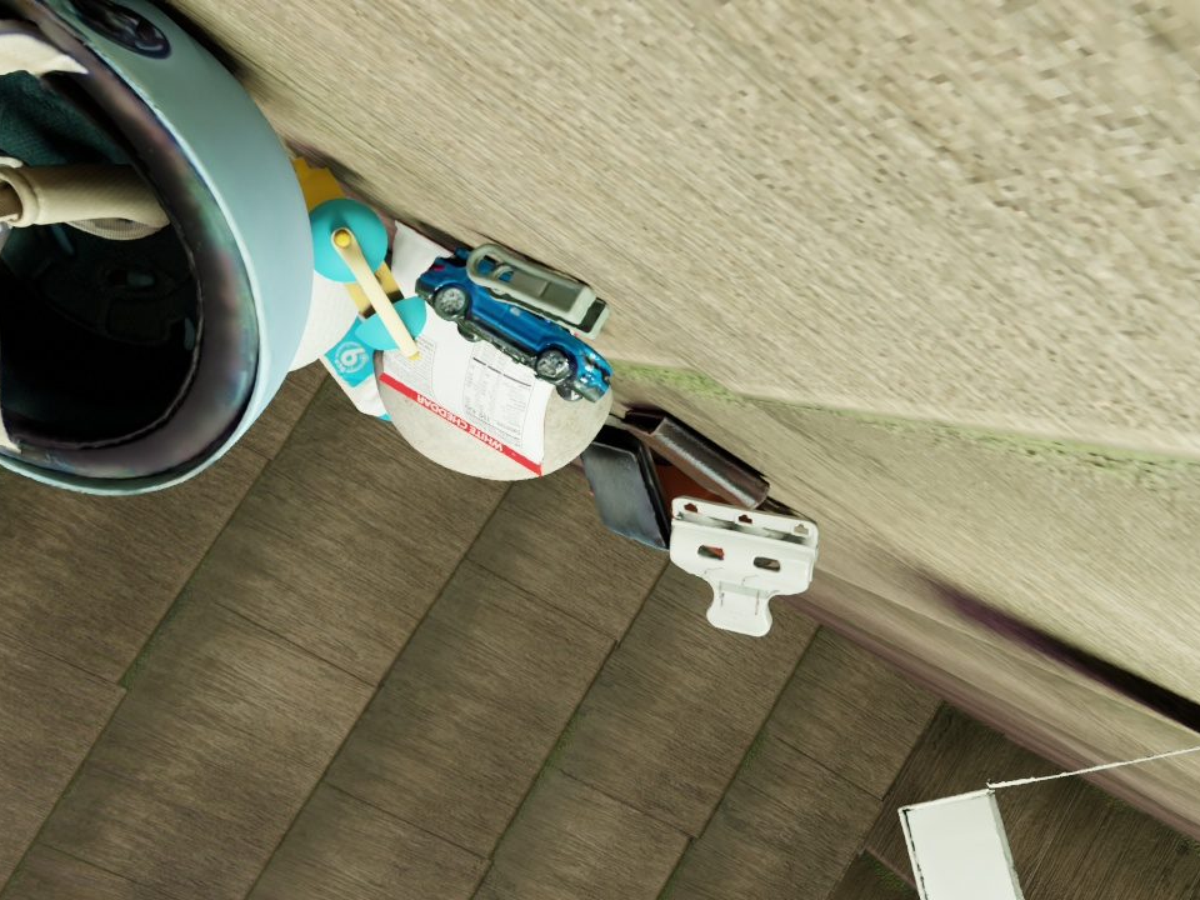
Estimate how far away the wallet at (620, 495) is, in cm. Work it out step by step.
Edge pixels: (609, 425), (651, 547)
Real size ~ 11.8 cm
Size in the image = sqrt((651 - 609)**2 + (547 - 425)**2) = 129 px
Focal length ~ 1150 px
Depth = focal length * real size / size in the image = 1150 * 11.8 / 129 = 105.2 cm
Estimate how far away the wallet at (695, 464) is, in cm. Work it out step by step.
Edge pixels: (627, 411), (766, 501)
Real size ~ 12.5 cm
Size in the image = sqrt((766 - 627)**2 + (501 - 411)**2) = 166 px
Depth = focal length * real size / size in the image = 1150 * 12.5 / 166 = 86.6 cm
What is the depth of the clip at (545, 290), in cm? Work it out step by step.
Edge pixels: (466, 257), (605, 320)
Real size ~ 7.5 cm
Size in the image = sqrt((605 - 466)**2 + (320 - 257)**2) = 153 px
Depth = focal length * real size / size in the image = 1150 * 7.5 / 153 = 56.4 cm
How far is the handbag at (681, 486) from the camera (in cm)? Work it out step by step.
Edge pixels: (596, 460), (750, 476)
Real size ~ 15.0 cm
Size in the image = sqrt((750 - 596)**2 + (476 - 460)**2) = 155 px
Depth = focal length * real size / size in the image = 1150 * 15.0 / 155 = 111.3 cm
